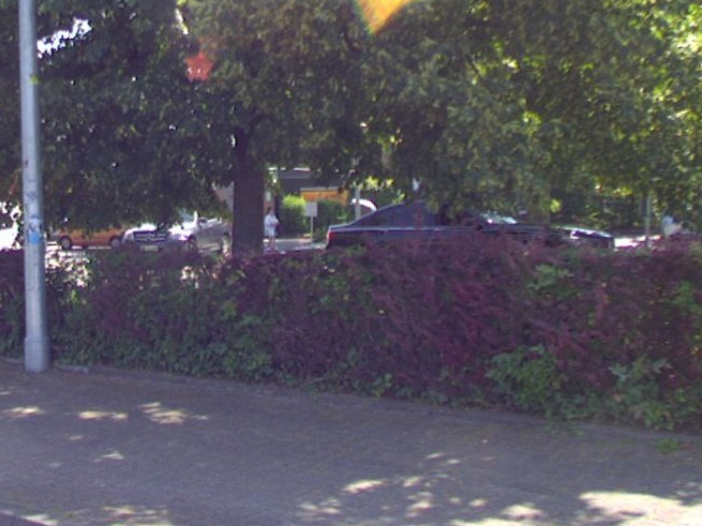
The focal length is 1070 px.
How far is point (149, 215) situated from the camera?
1296cm

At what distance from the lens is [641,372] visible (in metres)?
6.75

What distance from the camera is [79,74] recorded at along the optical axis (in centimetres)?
997

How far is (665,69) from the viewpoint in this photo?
996 cm

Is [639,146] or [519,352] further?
[639,146]

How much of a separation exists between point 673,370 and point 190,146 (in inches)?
177

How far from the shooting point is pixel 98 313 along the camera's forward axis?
28.3 ft

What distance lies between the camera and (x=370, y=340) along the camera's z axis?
24.8 feet

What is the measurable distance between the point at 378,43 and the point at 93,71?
10.1ft

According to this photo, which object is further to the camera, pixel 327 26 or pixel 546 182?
pixel 546 182

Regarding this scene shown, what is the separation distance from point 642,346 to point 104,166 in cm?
488

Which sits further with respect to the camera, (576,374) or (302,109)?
(302,109)

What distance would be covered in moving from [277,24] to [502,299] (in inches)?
89.6

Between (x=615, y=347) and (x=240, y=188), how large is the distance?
509 centimetres

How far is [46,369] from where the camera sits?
28.7 feet

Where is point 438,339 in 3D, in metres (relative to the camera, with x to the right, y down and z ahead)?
(0.53, 0.47, 7.22)

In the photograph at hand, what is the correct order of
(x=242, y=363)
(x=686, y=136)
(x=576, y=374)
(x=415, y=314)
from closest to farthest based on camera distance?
(x=576, y=374)
(x=415, y=314)
(x=242, y=363)
(x=686, y=136)

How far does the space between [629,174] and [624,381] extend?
15.3ft

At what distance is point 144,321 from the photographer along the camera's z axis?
847cm

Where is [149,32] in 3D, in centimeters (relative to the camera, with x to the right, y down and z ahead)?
(-174, -196, 917)

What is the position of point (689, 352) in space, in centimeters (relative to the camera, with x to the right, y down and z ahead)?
(184, 48, 663)

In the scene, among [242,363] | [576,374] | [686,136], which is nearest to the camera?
[576,374]

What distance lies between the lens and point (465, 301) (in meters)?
7.10
